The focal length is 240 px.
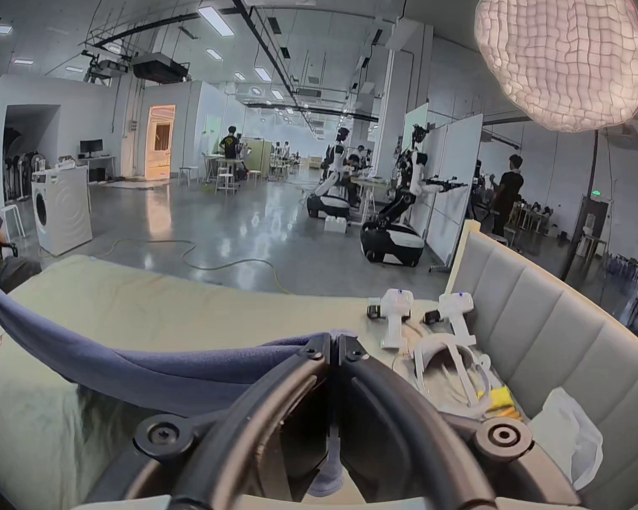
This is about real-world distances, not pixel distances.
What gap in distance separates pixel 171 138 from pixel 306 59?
4.647 meters

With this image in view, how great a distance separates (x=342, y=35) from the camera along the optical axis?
4594mm

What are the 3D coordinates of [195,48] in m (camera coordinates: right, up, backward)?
(-3.601, 5.537, -4.408)

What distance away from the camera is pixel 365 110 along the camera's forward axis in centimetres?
606.6

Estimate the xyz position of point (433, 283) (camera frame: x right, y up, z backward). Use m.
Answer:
(1.139, -0.303, -2.219)

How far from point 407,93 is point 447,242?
14.089ft

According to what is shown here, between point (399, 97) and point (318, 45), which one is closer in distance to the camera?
point (399, 97)

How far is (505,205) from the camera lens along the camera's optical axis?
113.46 inches

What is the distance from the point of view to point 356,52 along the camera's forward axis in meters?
5.159

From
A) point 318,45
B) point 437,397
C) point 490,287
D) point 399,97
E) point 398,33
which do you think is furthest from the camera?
point 318,45

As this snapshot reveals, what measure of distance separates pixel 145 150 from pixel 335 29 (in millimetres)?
6303

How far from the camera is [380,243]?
2429mm

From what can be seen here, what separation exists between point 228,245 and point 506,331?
8.232 ft

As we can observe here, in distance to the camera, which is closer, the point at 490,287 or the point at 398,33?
the point at 490,287

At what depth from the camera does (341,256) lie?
2.616 m

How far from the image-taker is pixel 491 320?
0.646 metres

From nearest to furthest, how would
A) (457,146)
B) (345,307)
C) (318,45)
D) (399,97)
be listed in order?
1. (345,307)
2. (457,146)
3. (399,97)
4. (318,45)

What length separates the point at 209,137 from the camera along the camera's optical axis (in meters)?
6.064

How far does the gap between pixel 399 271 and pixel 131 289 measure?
225.4 cm

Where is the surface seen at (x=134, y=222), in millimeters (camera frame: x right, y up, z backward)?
(-2633, 392, -2767)

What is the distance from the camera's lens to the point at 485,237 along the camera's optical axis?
2.509 feet

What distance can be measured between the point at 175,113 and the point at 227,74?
201.5 cm
